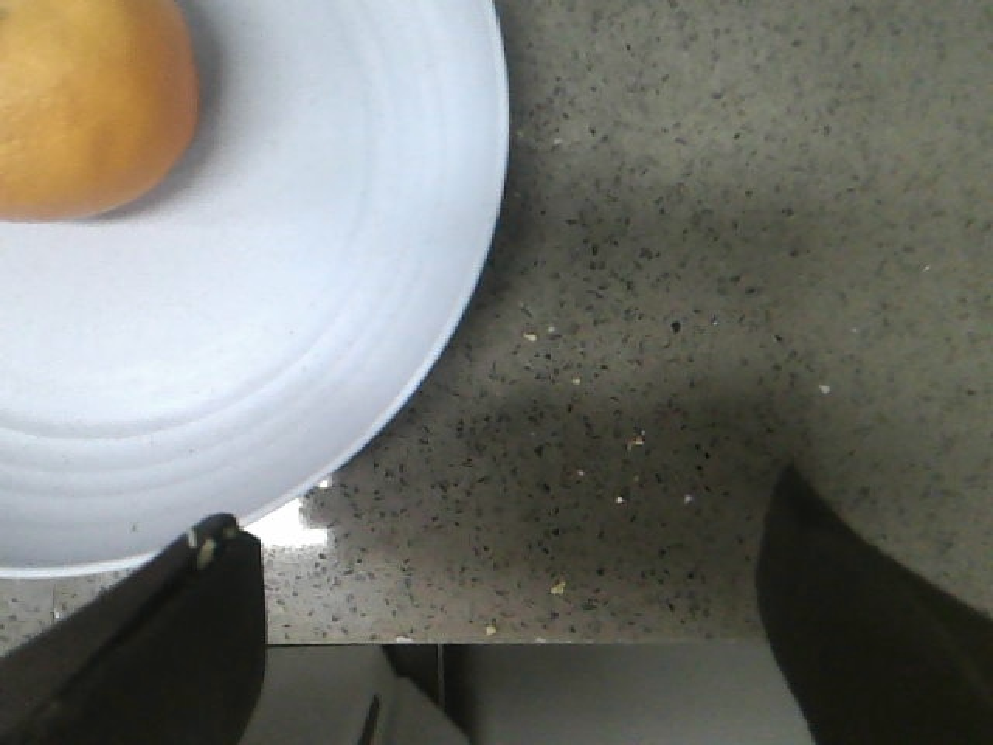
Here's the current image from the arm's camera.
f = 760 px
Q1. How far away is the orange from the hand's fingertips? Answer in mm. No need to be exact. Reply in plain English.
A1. Something like 138 mm.

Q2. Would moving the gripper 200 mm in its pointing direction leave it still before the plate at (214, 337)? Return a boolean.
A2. false

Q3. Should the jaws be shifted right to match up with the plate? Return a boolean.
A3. false

